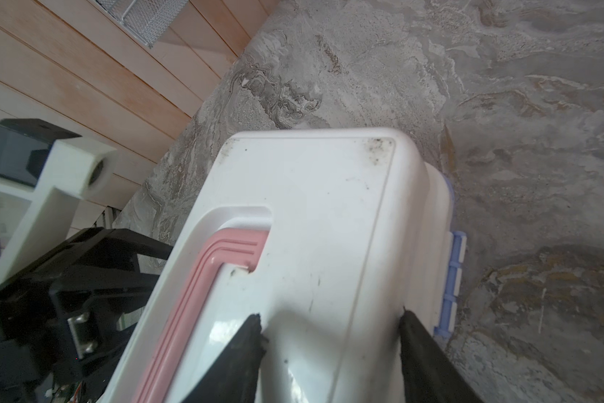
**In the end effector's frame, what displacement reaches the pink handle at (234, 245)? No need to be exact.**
46 mm to the left, then 6 mm up, then 40 mm forward.

